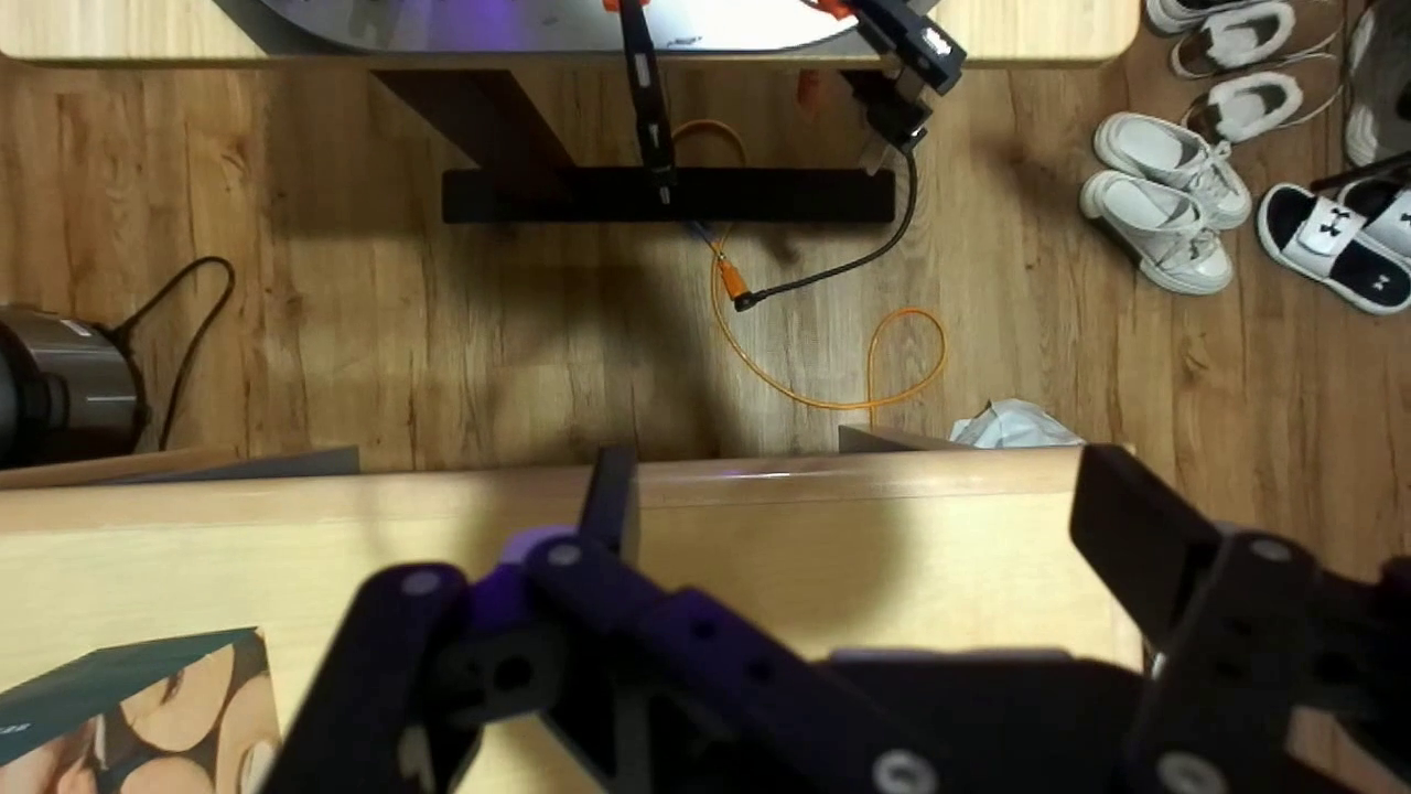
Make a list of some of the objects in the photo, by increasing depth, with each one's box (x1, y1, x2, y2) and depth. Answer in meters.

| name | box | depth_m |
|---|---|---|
| green cardboard box | [0, 629, 280, 794] | 0.426 |
| black silver appliance | [0, 305, 149, 468] | 1.114 |
| white plastic bag | [949, 399, 1084, 449] | 1.189 |
| white sneaker | [1080, 171, 1234, 296] | 1.192 |
| white sneaker | [1094, 112, 1252, 230] | 1.211 |
| black and white slide sandal | [1256, 184, 1411, 315] | 1.216 |

